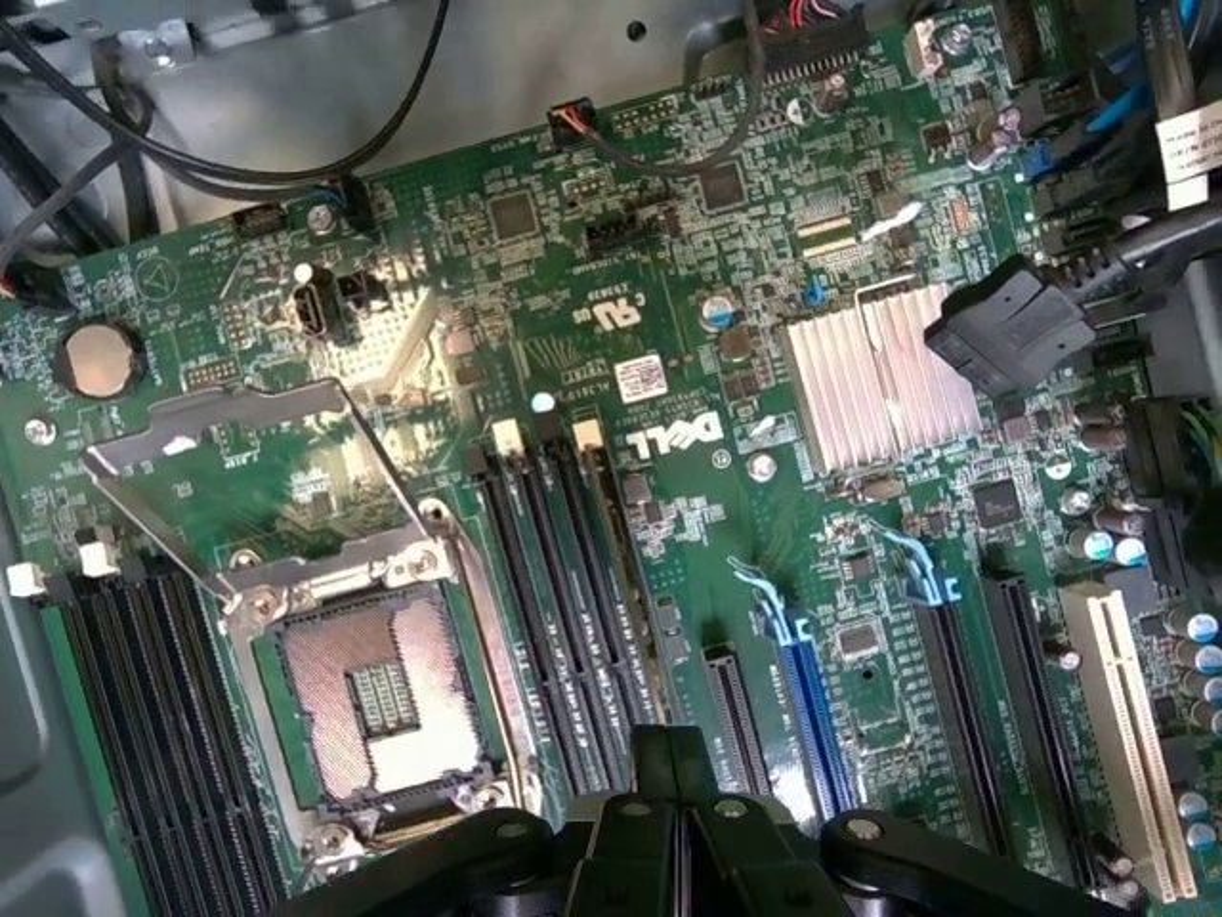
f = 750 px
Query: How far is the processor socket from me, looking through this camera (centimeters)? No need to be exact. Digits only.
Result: 22
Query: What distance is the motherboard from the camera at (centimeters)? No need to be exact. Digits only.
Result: 21
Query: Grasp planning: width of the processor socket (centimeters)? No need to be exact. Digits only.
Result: 5
